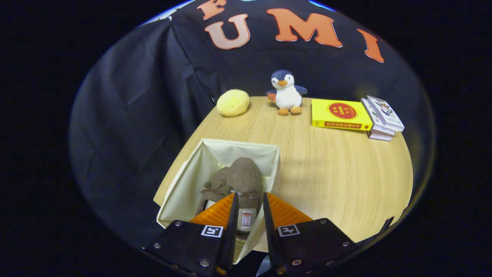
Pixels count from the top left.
distance from the cream fabric storage box at pixel 183,188 to the yellow bun-shaped cushion at pixel 233,102: 0.470 metres
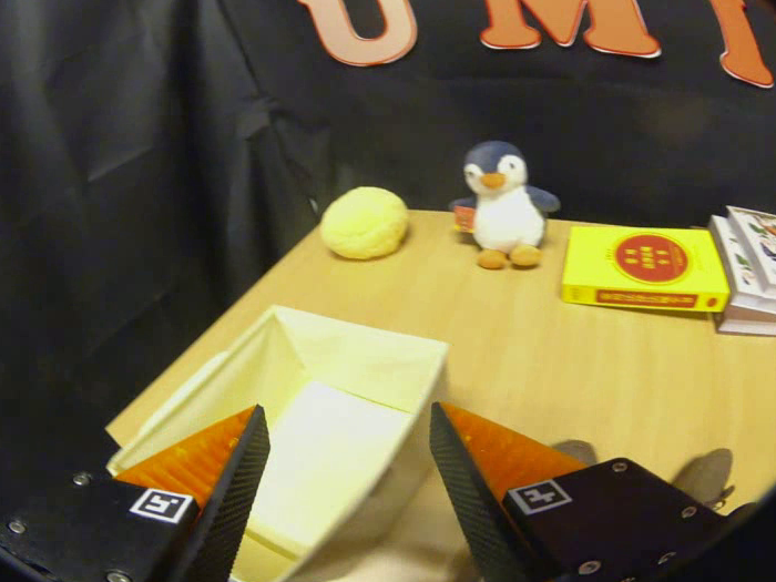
distance from the open cream-coloured fabric storage box at pixel 330,404 to the plush penguin toy at pixel 506,204: 0.445 metres
